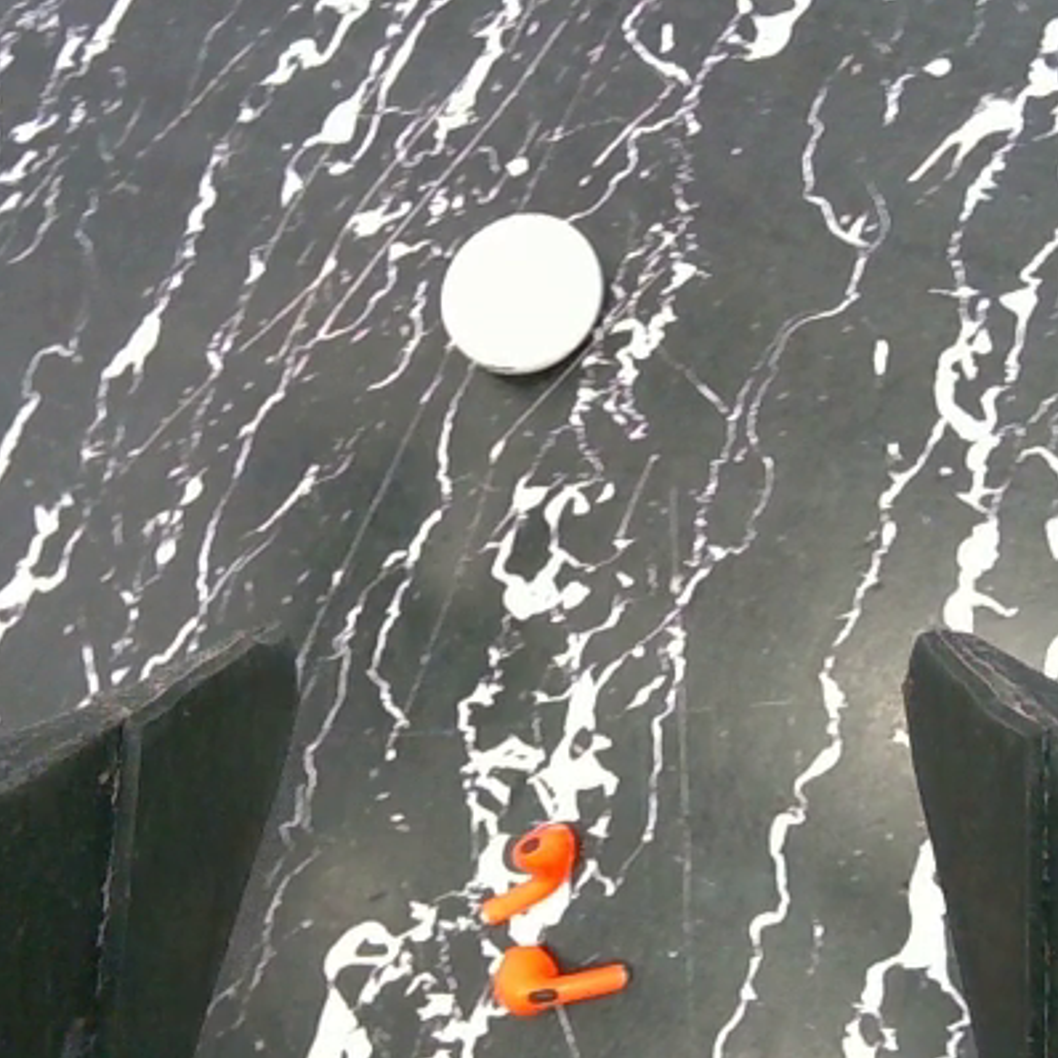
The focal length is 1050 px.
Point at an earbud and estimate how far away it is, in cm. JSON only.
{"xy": [532, 984], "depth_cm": 25.4}
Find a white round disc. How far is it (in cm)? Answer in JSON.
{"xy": [522, 288], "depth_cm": 31.3}
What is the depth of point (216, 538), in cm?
34.0
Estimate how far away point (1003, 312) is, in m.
0.281
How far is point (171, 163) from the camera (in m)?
0.400
